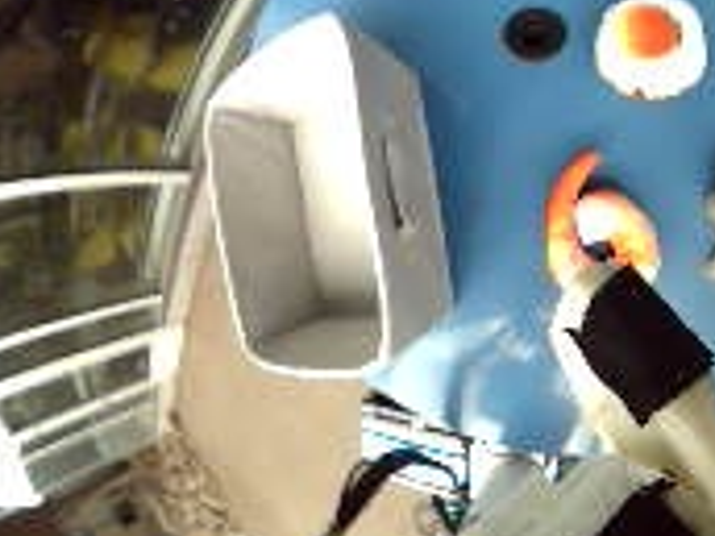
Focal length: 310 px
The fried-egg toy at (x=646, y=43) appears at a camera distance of 16.3 centimeters.
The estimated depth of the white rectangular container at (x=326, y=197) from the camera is 47.5 centimeters.
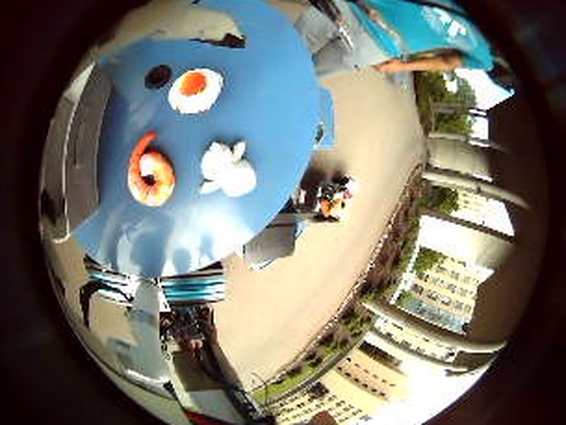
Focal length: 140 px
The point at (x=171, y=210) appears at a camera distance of 29.5 centimeters.
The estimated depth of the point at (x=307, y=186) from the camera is 142.9 centimeters.
